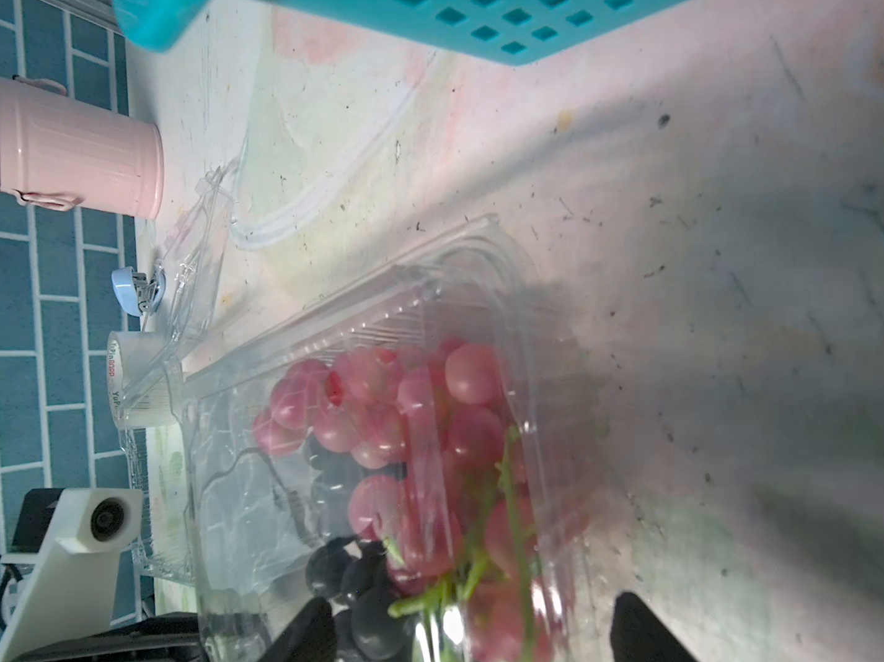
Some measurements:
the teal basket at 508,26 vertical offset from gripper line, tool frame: 11.5 cm up.
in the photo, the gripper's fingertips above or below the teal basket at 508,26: Below.
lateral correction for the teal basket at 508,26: Right.
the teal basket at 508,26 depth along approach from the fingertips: 7.7 cm.
